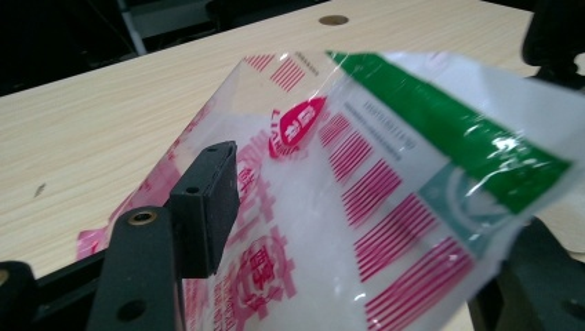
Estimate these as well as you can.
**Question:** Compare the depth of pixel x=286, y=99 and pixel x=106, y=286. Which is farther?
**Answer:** pixel x=286, y=99

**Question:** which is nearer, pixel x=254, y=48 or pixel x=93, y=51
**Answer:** pixel x=254, y=48

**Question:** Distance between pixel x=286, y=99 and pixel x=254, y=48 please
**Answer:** 34 centimetres

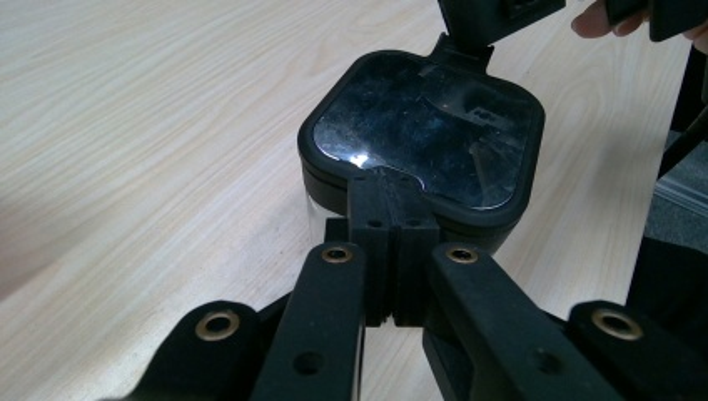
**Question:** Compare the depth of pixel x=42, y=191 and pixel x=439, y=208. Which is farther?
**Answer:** pixel x=42, y=191

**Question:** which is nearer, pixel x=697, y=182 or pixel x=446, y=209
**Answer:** pixel x=446, y=209

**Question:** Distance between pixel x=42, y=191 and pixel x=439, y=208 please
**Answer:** 23 centimetres

